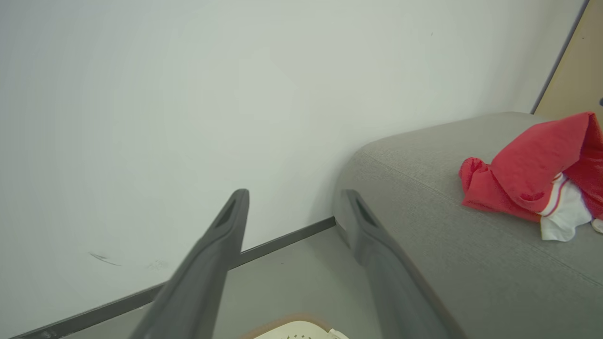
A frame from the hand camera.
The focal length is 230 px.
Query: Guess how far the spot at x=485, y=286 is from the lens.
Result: 36.6 centimetres
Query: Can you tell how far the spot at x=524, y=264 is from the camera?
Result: 32.8 centimetres
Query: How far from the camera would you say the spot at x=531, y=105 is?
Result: 132.4 centimetres
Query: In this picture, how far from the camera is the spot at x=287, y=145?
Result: 54.3 centimetres
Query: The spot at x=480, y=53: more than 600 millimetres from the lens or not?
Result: yes
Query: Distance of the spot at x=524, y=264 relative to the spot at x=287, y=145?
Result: 45.8 centimetres
